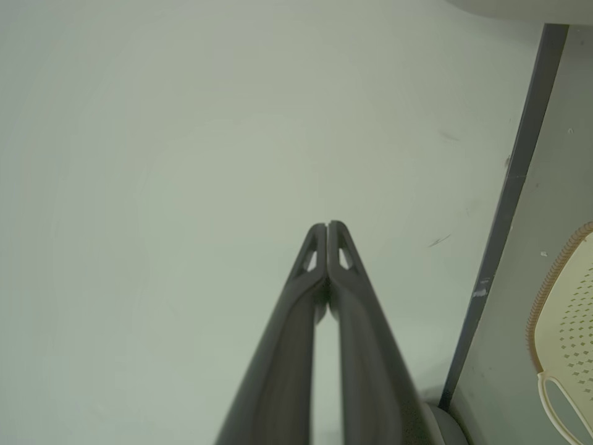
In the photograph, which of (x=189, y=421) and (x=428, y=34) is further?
(x=189, y=421)

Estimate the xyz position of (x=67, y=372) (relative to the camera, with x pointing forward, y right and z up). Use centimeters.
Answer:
(85.9, -64.2, -41.9)

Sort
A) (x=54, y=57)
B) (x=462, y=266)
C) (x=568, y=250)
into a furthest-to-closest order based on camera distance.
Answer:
(x=462, y=266), (x=54, y=57), (x=568, y=250)

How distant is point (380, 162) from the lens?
562 mm

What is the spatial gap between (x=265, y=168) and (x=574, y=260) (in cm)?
47.9

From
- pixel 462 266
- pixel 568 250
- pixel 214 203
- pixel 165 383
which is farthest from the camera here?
pixel 165 383

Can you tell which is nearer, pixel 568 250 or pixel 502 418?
pixel 568 250

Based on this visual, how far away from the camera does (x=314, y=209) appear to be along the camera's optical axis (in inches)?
24.16

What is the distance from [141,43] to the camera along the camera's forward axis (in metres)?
0.432

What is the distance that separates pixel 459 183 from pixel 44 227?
81.3 centimetres

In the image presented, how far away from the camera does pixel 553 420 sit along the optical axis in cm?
38.5

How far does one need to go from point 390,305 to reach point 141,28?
77.2 cm

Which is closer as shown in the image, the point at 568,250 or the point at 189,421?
the point at 568,250

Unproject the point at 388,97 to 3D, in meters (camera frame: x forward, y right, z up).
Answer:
(0.497, 0.151, 0.206)

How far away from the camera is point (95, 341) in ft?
2.585

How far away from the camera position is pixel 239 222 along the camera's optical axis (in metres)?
0.620

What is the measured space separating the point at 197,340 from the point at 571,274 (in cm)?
80.5

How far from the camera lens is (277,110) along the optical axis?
50.0cm

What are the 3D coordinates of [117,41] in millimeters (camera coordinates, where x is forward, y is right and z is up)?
(428, -251, 254)

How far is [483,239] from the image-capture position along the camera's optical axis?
69.0 cm

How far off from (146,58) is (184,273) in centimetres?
42.7

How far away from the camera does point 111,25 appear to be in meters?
0.416
